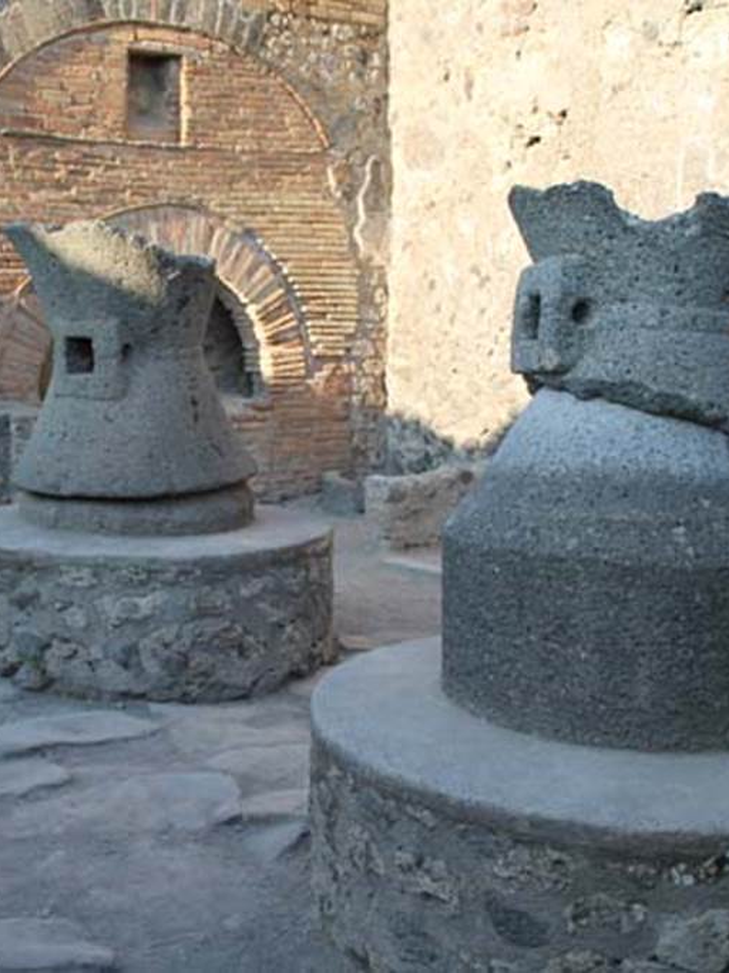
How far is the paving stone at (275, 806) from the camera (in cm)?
388.9
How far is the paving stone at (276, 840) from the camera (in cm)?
367.6
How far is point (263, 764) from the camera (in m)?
4.273
